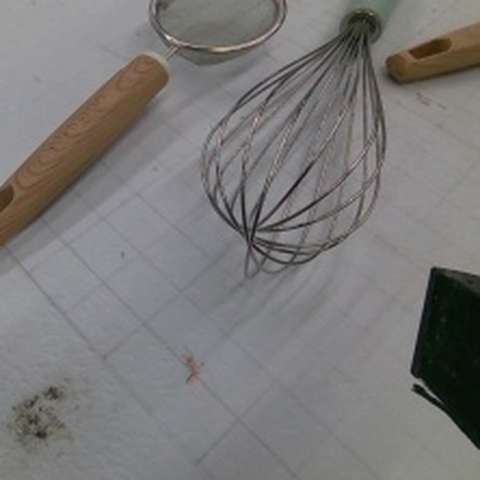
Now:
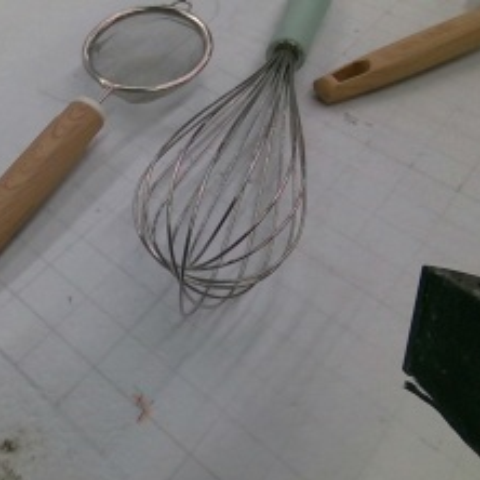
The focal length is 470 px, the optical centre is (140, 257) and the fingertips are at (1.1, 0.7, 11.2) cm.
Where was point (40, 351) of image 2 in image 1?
[89, 302]
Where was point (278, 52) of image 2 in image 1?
[354, 23]
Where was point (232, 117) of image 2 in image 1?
[300, 87]
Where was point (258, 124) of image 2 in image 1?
[327, 96]
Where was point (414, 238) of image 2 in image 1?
out of view
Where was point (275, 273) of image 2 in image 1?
[337, 247]
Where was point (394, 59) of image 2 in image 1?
[477, 40]
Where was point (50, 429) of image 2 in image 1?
[97, 380]
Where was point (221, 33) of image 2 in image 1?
[292, 3]
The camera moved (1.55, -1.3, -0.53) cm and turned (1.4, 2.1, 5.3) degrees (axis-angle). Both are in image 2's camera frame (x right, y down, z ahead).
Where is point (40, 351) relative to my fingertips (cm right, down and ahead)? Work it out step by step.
In image 1: (89, 302)
Lens distortion: small
Without the rotation = (89, 302) rotated by (-1.4, -2.1, -5.3) degrees = (76, 319)
Parallax in x = 76 − 40 = 36 px
Pixels from centre = 76 − 140 = -64 px
Depth = (focal length × move right − pixels from centre × move ahead) ÷ parallax = (470 × 1.55 − (-64) × (-0.53)) ÷ 36 = (728.5 − 33.92) ÷ 36 = 694.58 ÷ 36 = 19.3 cm
Right of the camera = (x − centre x) × depth ÷ focal length = (40 − 140) × 19.3 ÷ 470 = -4.1 cm
Down from the camera = (y − centre y) × depth ÷ focal length = (351 − 257) × 19.3 ÷ 470 = 3.9 cm
Offset = (right, down, depth) − fingertips = (-4.1, 3.9, 19.3) − (1.1, 0.7, 11.2) = (-5.2, 3.2, 8.1) cm
Would closing now pinch that exact spot? no
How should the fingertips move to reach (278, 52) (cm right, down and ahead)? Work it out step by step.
In image 1: (354, 23)
Lens distortion: small
Without the rotation = (354, 23) rotated by (-1.4, -2.1, -5.3) degrees = (310, 23)
Parallax in x = 310 − 278 = 32 px
Pixels from centre = 310 − 140 = 170 px
Depth = (focal length × move right − pixels from centre × move ahead) ÷ parallax = (470 × 1.55 − 170 × (-0.53)) ÷ 32 = (728.5 − (-90.1)) ÷ 32 = 818.6 ÷ 32 = 25.6 cm
Right of the camera = (x − centre x) × depth ÷ focal length = (278 − 140) × 25.6 ÷ 470 = 7.5 cm
Down from the camera = (y − centre y) × depth ÷ focal length = (52 − 257) × 25.6 ÷ 470 = -11.2 cm
Offset = (right, down, depth) − fingertips = (7.5, -11.2, 25.6) − (1.1, 0.7, 11.2) = (6.4, -11.9, 14.4) cm
Would closing now pinch that exact spot? no
